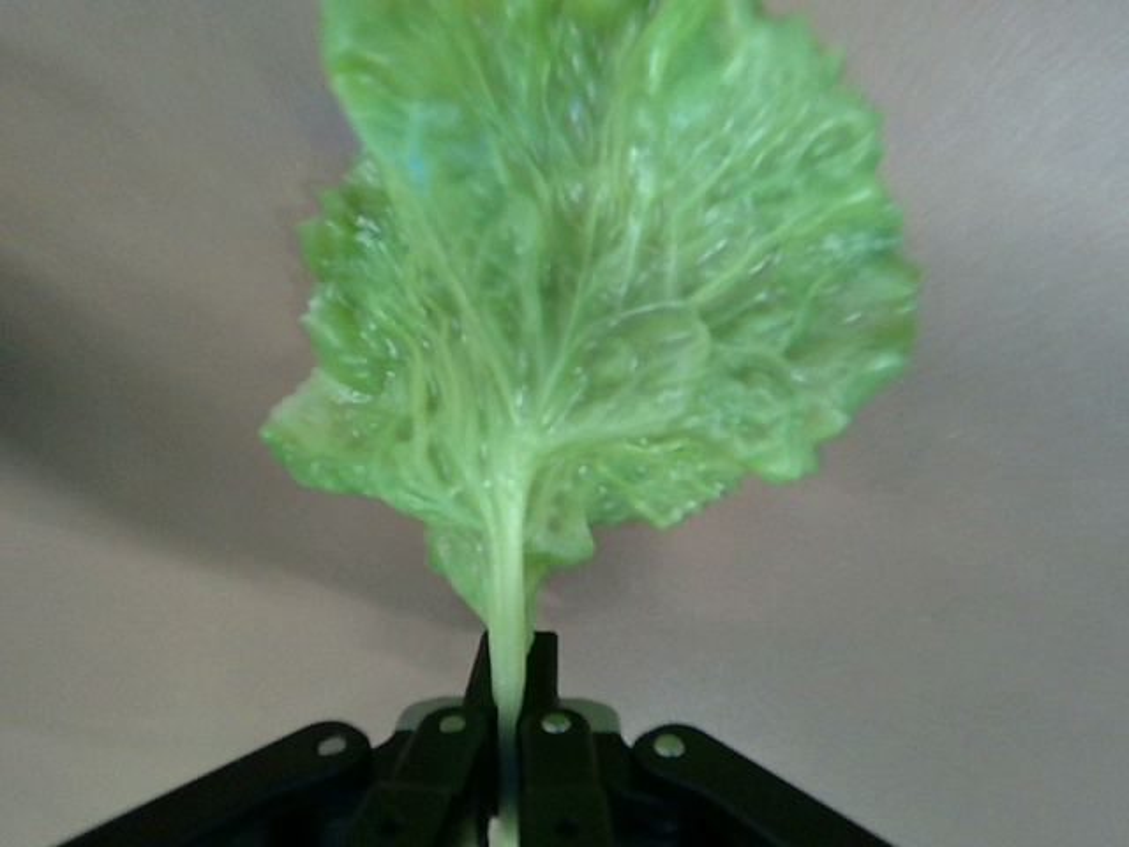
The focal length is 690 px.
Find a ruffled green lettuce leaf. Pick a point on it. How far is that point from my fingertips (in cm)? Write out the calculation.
Where the fingertips would meet: pixel (524, 675), depth ≈ 16.4 cm
Ruffled green lettuce leaf: pixel (600, 299), depth ≈ 11.2 cm
Forward = object depth - fingertip depth = 11.2 - 16.4 = -5.2 cm
Right of the fingertips ≈ 1.6 cm
Down from the fingertips ≈ -8.1 cm
Distance = √(forward² + right² + down²) = √((-5.2)² + 1.6² + (-8.1)²) = 9.8 cm
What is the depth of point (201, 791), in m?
0.100
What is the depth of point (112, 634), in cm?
19.4
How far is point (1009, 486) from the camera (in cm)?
14.3
